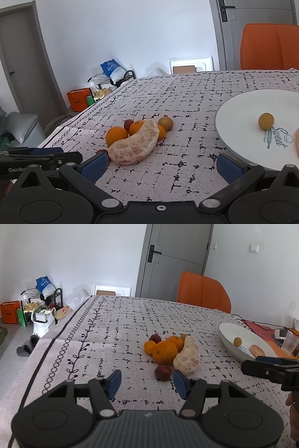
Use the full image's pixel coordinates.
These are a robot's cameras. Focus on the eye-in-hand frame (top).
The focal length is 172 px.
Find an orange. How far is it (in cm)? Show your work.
Pixel: (117, 136)
Edge pixels: (105, 139), (125, 129)
Apparent span = √((125 − 105)² + (139 − 129)²) = 22 px
True span ≈ 3.7 cm
Depth = focal length × true span / apparent span = 172 × 3.7 / 22 = 28.9 cm
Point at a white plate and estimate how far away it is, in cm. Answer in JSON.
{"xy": [248, 108], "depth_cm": 26.9}
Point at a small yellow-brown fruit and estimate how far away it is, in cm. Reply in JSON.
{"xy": [266, 120], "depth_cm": 22.6}
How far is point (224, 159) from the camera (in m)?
0.110
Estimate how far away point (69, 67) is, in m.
2.316
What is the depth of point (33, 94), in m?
2.047
